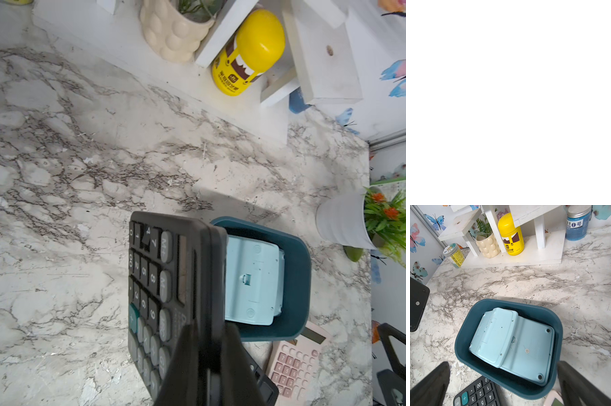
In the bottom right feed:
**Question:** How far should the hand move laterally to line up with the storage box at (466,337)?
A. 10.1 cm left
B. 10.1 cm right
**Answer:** A.

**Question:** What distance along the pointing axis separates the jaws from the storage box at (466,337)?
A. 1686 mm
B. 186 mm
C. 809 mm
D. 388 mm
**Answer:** B.

